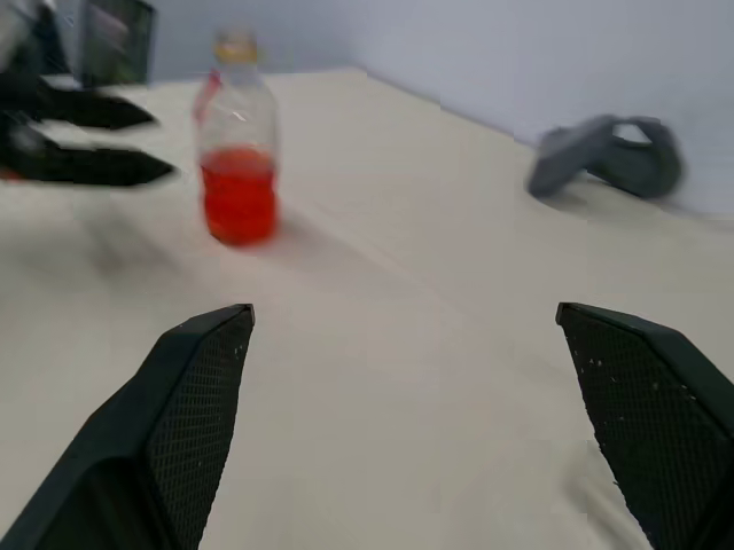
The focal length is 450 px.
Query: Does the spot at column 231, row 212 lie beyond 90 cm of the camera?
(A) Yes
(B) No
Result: B
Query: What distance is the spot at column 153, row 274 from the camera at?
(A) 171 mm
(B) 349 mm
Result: B
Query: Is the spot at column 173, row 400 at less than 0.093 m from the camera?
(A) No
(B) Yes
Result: B
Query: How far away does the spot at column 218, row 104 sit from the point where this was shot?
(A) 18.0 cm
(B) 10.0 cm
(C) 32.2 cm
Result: C
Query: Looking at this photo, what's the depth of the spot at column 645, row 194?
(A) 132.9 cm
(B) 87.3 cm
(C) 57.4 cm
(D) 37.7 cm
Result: C
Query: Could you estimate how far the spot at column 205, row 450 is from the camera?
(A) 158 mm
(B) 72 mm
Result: B
